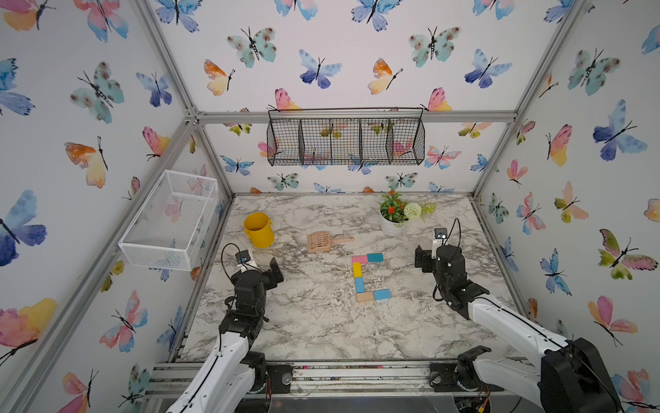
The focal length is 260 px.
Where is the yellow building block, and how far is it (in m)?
(357, 271), 0.972 m
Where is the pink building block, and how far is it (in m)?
(362, 259), 1.006 m
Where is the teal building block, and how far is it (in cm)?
(372, 257), 101.0 cm
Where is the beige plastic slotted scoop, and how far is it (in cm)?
(318, 242), 105.0 cm
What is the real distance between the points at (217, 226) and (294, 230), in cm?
37.1
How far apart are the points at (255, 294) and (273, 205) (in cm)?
62.6
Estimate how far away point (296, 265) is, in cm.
99.5
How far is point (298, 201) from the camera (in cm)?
122.0
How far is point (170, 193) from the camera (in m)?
0.813
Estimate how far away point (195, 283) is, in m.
1.002
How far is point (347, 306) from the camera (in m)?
0.896
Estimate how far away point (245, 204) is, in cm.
119.9
